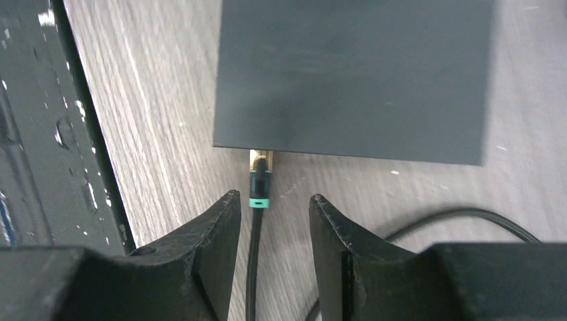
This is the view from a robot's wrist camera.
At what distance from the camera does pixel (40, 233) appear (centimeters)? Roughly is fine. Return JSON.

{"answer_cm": 17}

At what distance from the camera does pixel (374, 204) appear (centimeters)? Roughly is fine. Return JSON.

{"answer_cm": 19}

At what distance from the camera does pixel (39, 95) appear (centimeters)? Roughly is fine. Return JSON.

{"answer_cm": 17}

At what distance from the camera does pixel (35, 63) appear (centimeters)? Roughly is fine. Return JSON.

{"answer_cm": 17}

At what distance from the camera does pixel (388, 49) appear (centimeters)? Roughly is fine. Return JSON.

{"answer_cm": 16}

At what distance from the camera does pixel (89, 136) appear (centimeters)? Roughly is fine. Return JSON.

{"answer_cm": 17}

